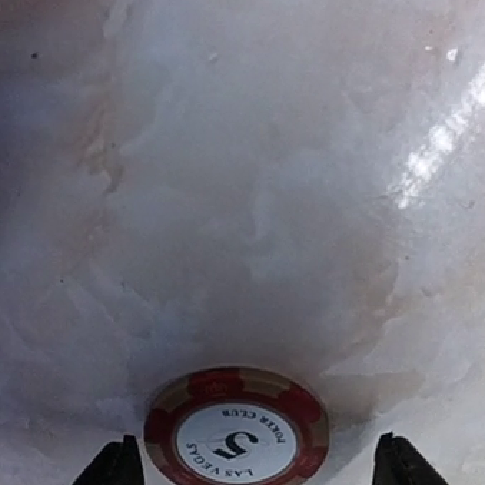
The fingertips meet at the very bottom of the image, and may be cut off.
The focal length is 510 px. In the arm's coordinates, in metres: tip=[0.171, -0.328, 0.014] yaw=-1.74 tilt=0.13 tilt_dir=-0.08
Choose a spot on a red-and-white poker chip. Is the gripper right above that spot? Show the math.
Red-and-white poker chip: pixel (231, 434)
Going straight down, the gripper lands at: (256, 461)
Offset right in the image ≈ -0.004 m
Offset up in the image ≈ 0.007 m
Image right, in the arm's axes = (cos(yaw), sin(yaw)) = (cos(-1.74), sin(-1.74)) = (-0.168, -0.986)
Image up, in the arm's axes = (-sin(yaw), cos(yaw)) = (0.986, -0.168)
Move = offset right × image right + offset up × image up = -0.004 × (-0.168, -0.986) + 0.007 × (0.986, -0.168) = (0.008, 0.003) m
Target = tip + move = (0.171, -0.328) + (0.008, 0.003) = (0.179, -0.325) m
Length of the move = √(0.008² + 0.003²) = 0.009 m
Lined up (within 0.02 m)? 0.009 < 0.02, so yes
